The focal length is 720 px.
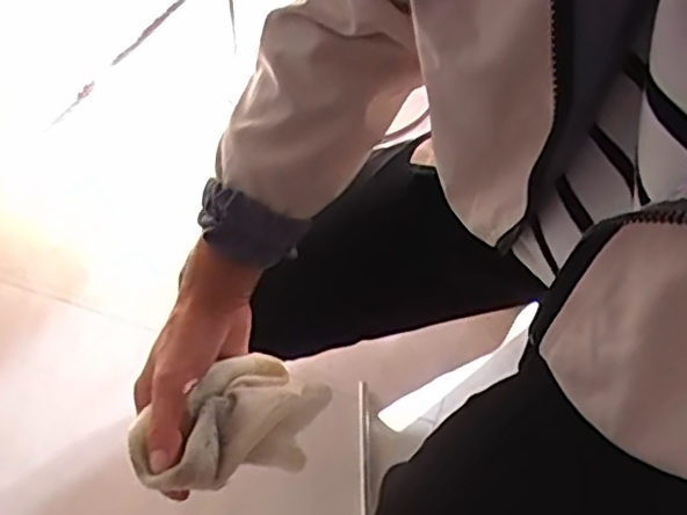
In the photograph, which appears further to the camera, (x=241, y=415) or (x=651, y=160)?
(x=241, y=415)

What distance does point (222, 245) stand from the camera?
0.491 metres

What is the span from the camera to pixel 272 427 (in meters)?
0.496

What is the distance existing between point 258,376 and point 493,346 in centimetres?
39.7

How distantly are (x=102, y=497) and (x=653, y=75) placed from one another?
65.0cm

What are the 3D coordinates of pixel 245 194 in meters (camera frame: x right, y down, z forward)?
(-0.066, -0.043, 0.489)

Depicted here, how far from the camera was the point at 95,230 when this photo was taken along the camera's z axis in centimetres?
130.1

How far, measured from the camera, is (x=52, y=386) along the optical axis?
2.753ft

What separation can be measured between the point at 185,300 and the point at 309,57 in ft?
0.609

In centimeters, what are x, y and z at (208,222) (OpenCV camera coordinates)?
(-9.2, -2.4, 49.4)

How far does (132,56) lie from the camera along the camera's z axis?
1475 millimetres

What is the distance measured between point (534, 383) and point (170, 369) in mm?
234

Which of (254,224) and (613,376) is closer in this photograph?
(613,376)

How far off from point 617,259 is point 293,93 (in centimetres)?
28.0

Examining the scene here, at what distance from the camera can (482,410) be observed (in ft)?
1.278

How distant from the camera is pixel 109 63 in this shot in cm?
138.5

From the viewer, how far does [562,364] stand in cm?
32.2

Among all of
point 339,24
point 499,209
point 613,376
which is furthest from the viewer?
point 339,24

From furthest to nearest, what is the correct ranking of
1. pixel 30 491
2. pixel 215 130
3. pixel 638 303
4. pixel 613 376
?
pixel 215 130 > pixel 30 491 > pixel 613 376 > pixel 638 303

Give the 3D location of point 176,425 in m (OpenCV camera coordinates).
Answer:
(-0.107, 0.108, 0.466)

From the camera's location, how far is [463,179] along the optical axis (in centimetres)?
43.2

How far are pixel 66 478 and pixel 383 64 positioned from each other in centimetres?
51.9
